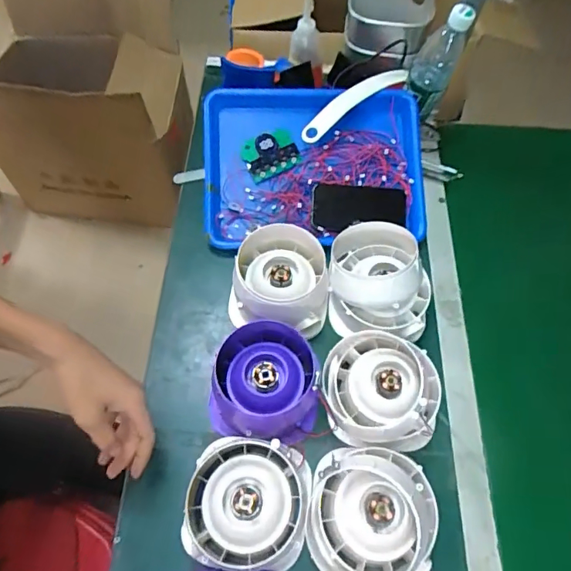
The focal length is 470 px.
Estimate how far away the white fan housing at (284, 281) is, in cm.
64.4
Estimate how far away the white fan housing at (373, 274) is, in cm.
63.9
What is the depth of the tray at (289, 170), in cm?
73.4
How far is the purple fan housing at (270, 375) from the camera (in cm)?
57.4
